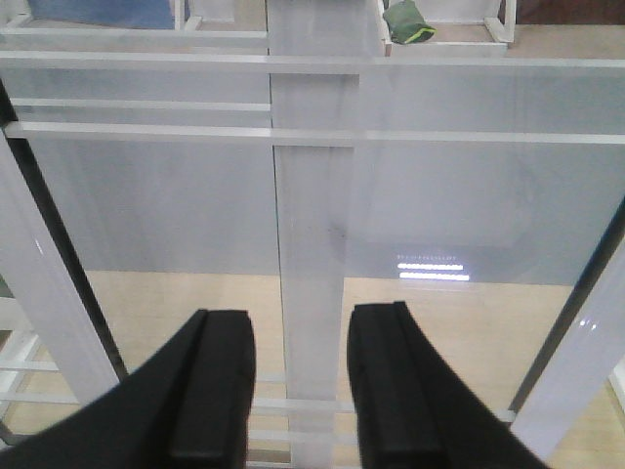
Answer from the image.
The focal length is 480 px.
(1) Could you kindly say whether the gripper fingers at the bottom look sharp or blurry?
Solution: They look blurry.
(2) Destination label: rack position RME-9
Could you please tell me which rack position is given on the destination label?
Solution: Rack position RME-9.
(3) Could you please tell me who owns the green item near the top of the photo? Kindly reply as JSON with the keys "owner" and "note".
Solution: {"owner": null, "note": "The photo doesn't show who owns the green item, so I can't tell."}
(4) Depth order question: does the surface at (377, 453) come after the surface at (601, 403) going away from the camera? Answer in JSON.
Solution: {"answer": false}
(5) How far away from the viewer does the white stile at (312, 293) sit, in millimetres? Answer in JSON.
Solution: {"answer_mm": 643}
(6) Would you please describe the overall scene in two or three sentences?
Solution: A pale structure with horizontal white rails and a wide vertical strip down the middle fills most of the view, standing over a light wood-toned floor. Some blue material and a crumpled green item can be seen along the top. Two dark gripper fingers reach in from the bottom edge.
